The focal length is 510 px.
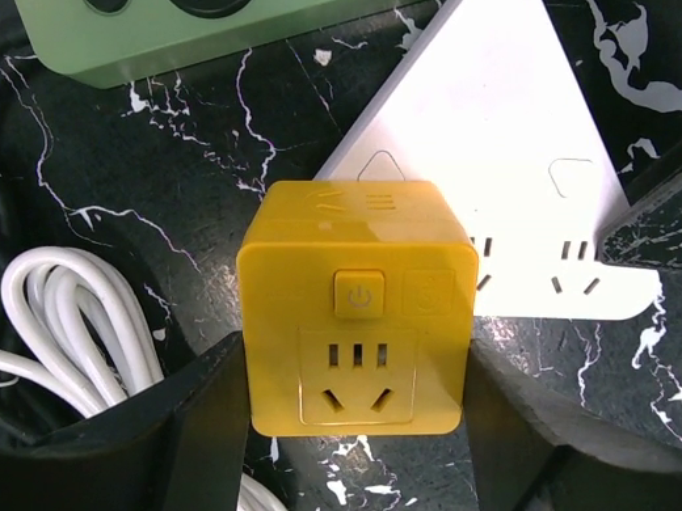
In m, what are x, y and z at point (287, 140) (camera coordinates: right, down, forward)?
(-0.021, -0.047, 0.212)

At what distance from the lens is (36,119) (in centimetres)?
21.3

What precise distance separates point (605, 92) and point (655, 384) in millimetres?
135

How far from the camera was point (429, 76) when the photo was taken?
163 mm

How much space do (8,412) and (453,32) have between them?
8.56 inches

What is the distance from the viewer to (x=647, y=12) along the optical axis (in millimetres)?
199

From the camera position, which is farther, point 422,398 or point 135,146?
point 135,146

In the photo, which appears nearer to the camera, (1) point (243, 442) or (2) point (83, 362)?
(1) point (243, 442)

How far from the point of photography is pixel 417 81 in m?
0.163

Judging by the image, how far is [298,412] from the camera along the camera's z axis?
0.140 m

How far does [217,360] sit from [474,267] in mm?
64

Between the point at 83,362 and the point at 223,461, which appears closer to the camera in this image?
the point at 223,461

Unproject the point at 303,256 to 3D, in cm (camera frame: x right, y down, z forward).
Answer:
(-0.9, 0.0, 12.2)

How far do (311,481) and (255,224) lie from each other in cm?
15.6

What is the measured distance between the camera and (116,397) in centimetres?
19.5

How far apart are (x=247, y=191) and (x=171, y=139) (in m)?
0.037

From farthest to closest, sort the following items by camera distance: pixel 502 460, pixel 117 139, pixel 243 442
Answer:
pixel 117 139 → pixel 243 442 → pixel 502 460

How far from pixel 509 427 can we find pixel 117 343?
16.1cm

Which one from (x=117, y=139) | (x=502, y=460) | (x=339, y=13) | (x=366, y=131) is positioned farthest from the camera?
(x=117, y=139)

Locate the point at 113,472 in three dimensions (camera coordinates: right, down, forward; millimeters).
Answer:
(-28, 27, 64)

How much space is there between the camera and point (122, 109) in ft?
0.693

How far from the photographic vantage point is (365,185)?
0.167 meters

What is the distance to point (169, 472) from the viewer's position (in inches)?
3.19
